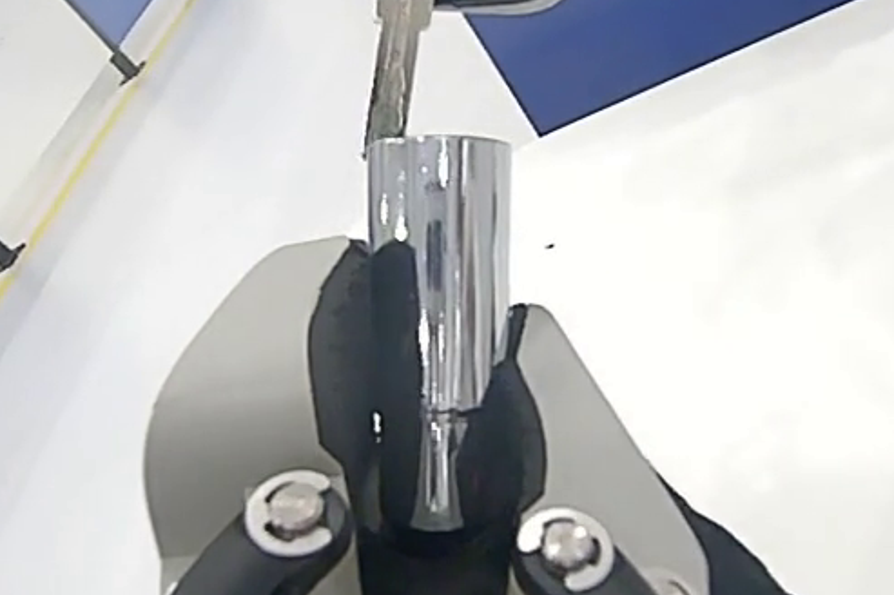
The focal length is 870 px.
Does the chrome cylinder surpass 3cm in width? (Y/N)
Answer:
N
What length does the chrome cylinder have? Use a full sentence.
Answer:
The estimate for the length of the chrome cylinder is 5cm.
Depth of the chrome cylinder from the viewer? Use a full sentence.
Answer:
The depth of the chrome cylinder is 12cm.
